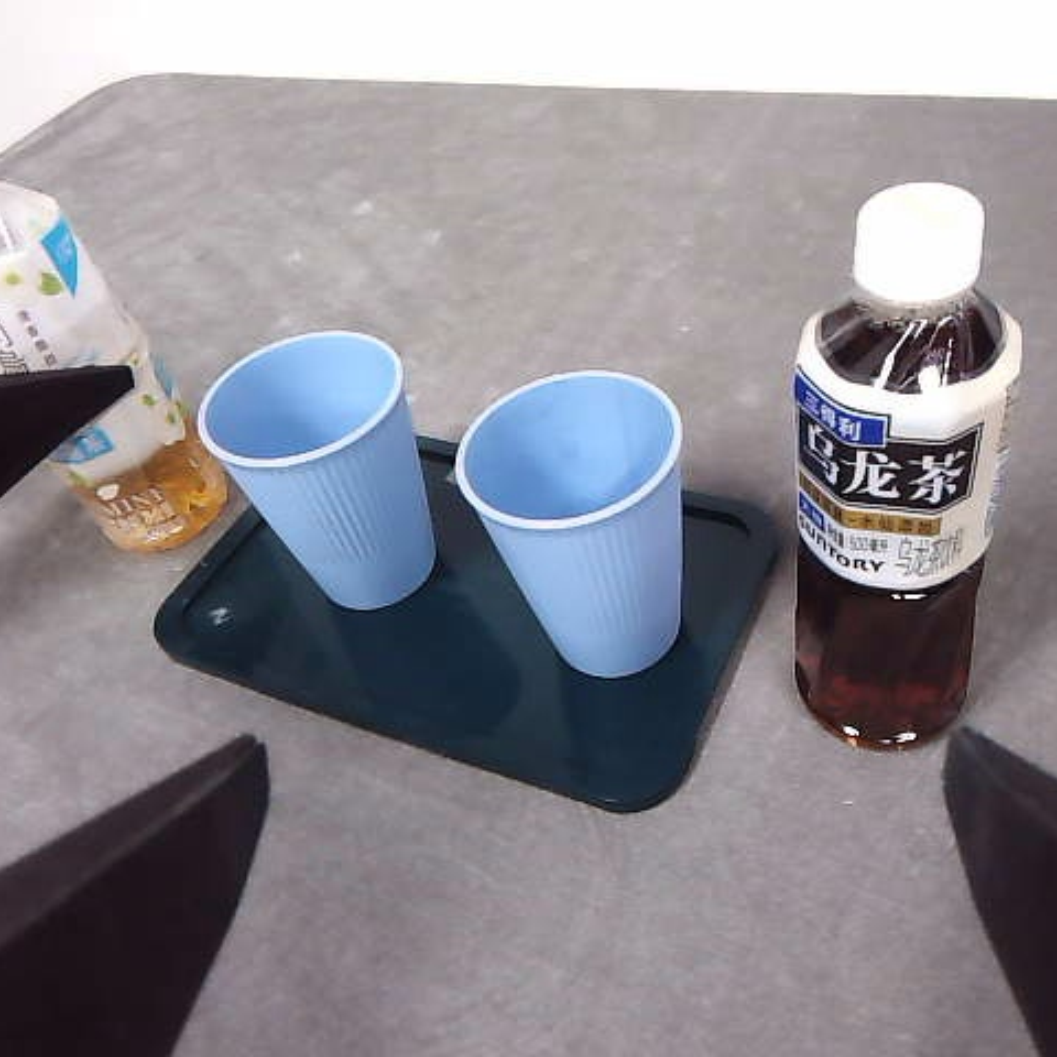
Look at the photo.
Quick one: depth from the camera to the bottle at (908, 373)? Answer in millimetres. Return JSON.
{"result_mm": 253}
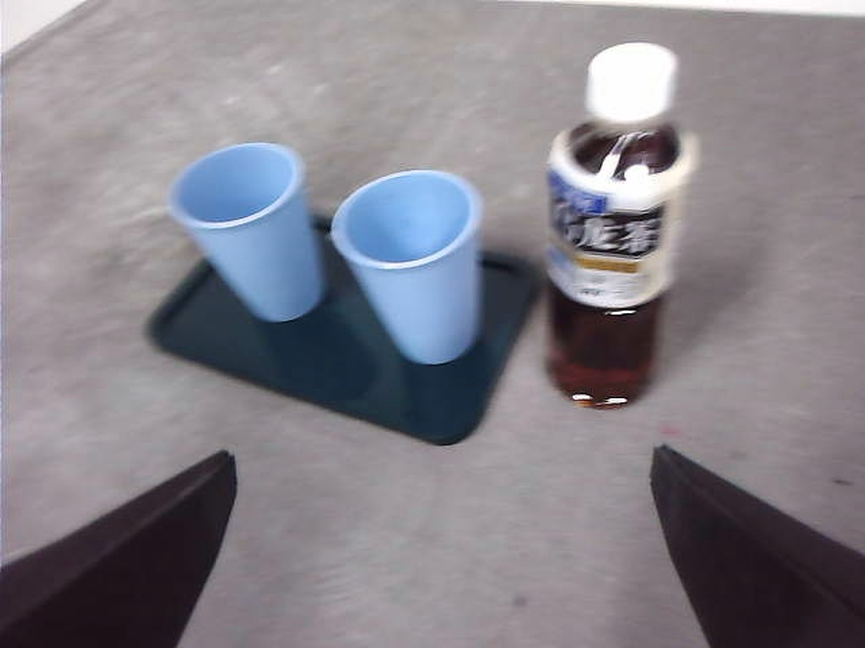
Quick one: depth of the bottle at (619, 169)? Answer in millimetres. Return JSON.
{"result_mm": 245}
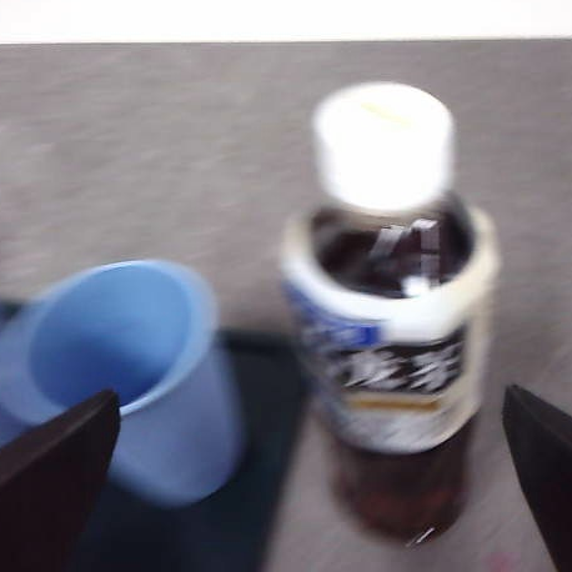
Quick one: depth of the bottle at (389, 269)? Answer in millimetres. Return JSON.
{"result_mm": 140}
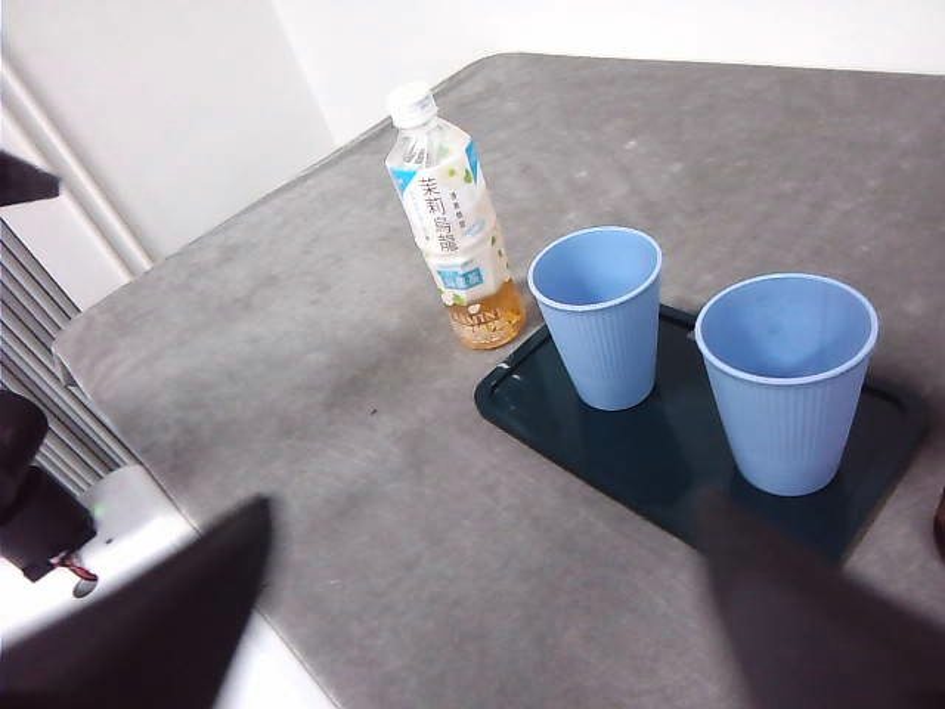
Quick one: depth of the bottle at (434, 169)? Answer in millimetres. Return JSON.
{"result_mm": 430}
